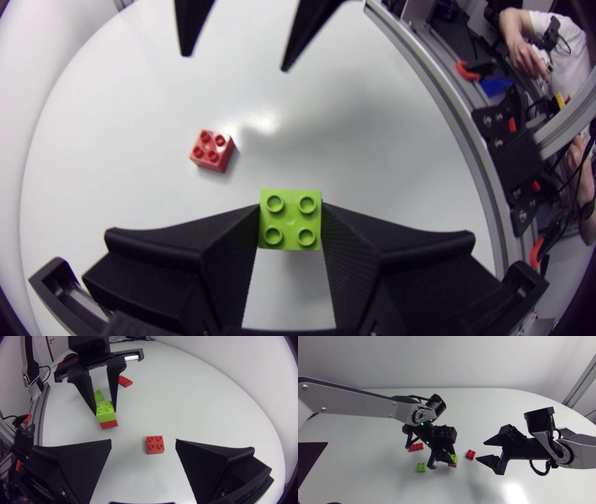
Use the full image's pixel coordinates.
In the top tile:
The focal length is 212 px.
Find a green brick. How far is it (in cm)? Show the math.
Pixel: (290, 217)
Edges: (289, 249), (291, 189)
Size in pixels = sqrt((291 - 289)**2 + (249 - 189)**2) = 60 px
Real size ~ 3.2 cm
Distance = focal length * real size / size in pixels = 212 * 3.2 / 60 = 11.3 cm
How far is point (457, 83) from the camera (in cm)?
19.4
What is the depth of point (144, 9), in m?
0.401
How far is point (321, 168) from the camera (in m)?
0.190
